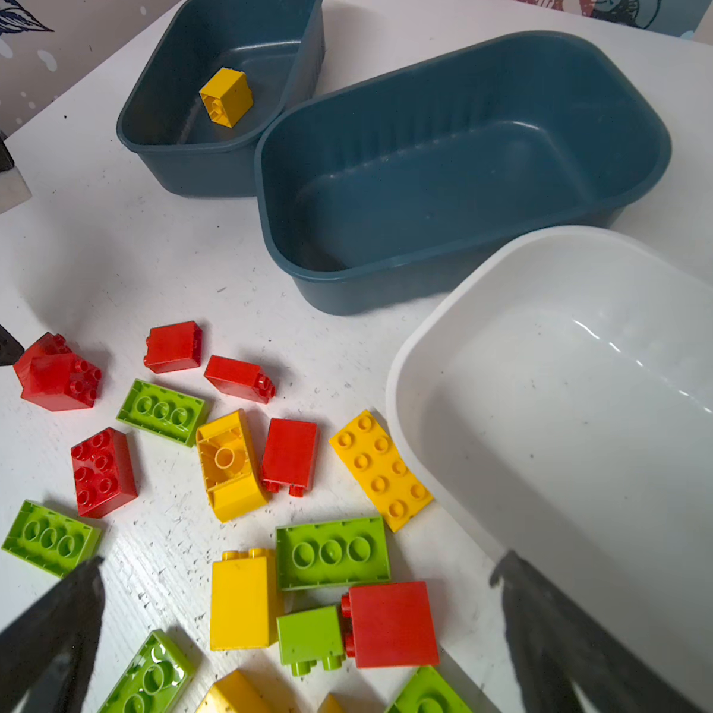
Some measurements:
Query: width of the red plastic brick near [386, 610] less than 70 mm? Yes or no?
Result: Yes
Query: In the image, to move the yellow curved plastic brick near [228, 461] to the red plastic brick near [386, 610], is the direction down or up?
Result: Down
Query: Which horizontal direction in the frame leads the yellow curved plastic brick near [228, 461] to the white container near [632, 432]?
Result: Right
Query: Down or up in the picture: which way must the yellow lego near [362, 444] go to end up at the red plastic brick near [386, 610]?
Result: Down
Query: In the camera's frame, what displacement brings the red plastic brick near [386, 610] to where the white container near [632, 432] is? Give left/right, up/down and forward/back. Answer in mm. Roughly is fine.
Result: Right 146 mm, up 75 mm and forward 32 mm
